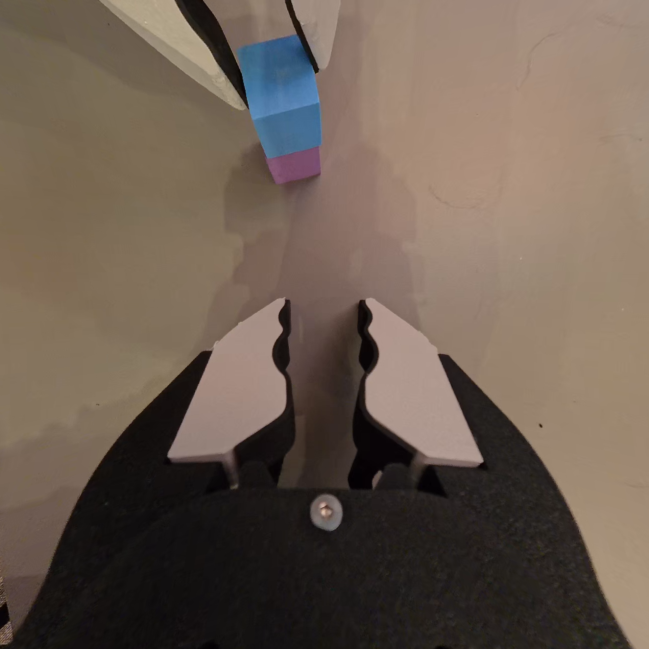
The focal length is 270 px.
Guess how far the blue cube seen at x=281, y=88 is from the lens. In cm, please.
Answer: 10 centimetres from the camera.
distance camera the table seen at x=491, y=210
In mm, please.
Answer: Estimated at 143 millimetres.
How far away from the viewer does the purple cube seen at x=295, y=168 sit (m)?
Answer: I'd estimate 0.13 metres.
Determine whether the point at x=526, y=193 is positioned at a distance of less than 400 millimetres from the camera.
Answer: yes
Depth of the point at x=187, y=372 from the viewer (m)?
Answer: I'd say 0.08 metres.
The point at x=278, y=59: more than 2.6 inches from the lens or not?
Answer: yes
